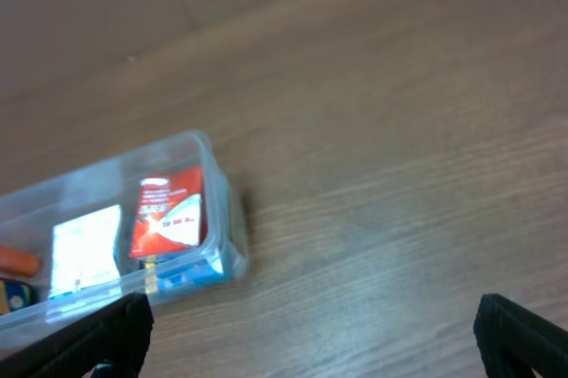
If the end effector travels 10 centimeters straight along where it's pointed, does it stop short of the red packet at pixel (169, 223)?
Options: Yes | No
Yes
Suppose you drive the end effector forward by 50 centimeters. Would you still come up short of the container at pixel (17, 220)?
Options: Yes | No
No
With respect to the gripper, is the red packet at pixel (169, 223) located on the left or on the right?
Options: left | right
left
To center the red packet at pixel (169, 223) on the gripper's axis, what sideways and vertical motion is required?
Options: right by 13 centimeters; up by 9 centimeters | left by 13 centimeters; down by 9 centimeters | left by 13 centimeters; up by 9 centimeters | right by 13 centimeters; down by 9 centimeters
left by 13 centimeters; down by 9 centimeters
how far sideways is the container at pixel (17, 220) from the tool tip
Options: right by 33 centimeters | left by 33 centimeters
left by 33 centimeters
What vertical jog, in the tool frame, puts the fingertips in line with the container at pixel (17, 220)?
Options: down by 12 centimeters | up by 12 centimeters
down by 12 centimeters
